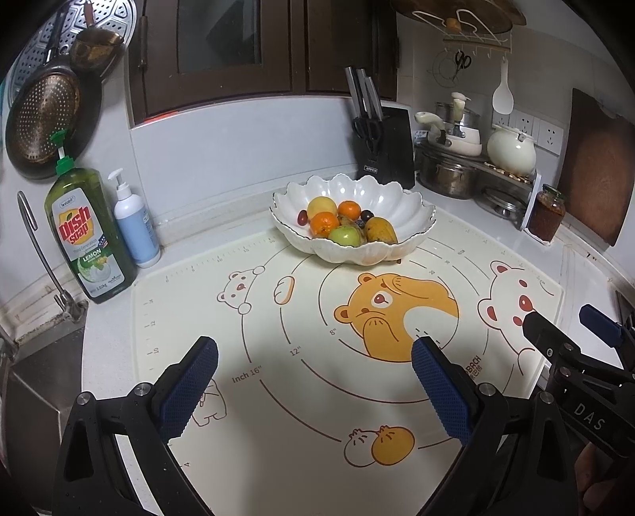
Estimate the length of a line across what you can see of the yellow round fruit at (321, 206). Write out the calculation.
Real size ≈ 5.3 cm
Edge pixels: (306, 210), (335, 204)
Size in the image = sqrt((335 - 306)^2 + (210 - 204)^2) = 30 px
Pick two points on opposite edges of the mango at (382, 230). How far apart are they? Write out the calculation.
Real size ≈ 5.1 cm
Edge pixels: (364, 228), (395, 232)
Size in the image = sqrt((395 - 364)^2 + (232 - 228)^2) = 31 px
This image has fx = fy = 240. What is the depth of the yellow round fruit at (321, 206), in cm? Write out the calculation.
Depth = focal length * real size / size in the image = 240 * 5.3 / 30 = 42.4 cm
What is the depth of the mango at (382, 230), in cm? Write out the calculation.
Depth = focal length * real size / size in the image = 240 * 5.1 / 31 = 39.5 cm
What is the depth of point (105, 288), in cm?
29.9
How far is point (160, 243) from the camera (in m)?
0.42
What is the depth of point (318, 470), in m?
0.16
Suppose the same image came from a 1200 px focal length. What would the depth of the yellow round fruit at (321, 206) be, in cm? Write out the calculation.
Depth = focal length * real size / size in the image = 1200 * 5.3 / 30 = 212.0 cm
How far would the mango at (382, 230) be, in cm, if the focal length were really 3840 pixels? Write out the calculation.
Depth = focal length * real size / size in the image = 3840 * 5.1 / 31 = 631.7 cm
